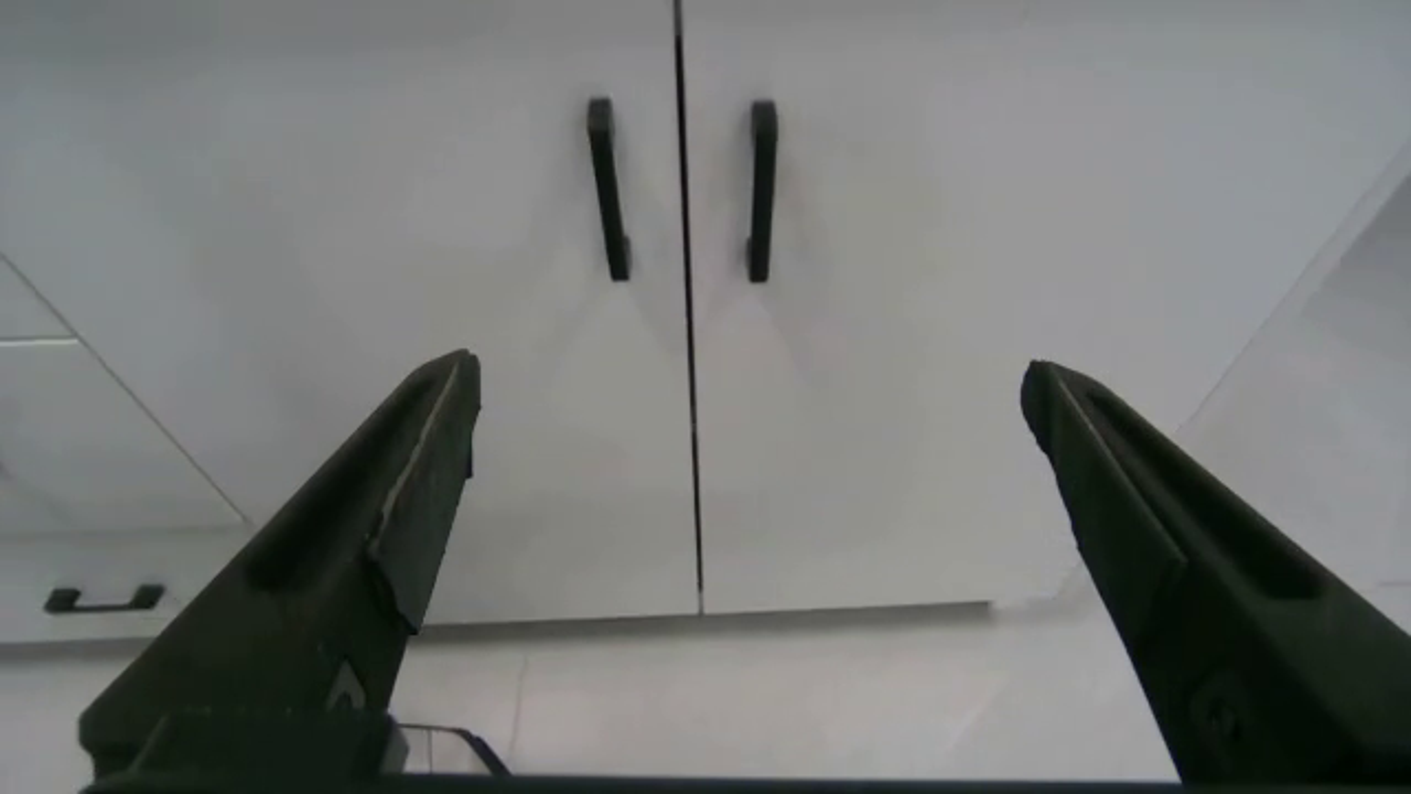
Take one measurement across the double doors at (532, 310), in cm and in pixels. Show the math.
Actual size ≈ 73.2 cm
Edge pixels: (60, 310), (1268, 310)
Apparent size = 1268 - 60 = 1208 px
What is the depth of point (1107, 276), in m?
0.42
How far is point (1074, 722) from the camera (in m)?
0.71
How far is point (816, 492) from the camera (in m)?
0.56
